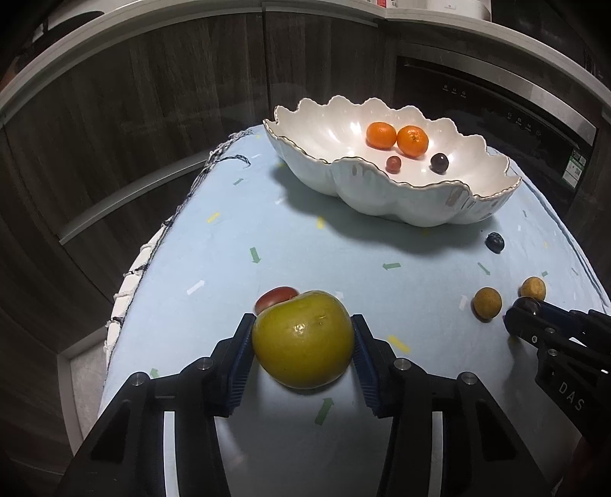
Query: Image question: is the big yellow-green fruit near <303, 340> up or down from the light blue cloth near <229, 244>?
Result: Down.
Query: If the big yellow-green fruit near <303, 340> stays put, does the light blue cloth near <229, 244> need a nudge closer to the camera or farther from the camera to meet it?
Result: Closer.
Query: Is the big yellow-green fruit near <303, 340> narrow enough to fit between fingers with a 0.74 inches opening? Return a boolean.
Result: False
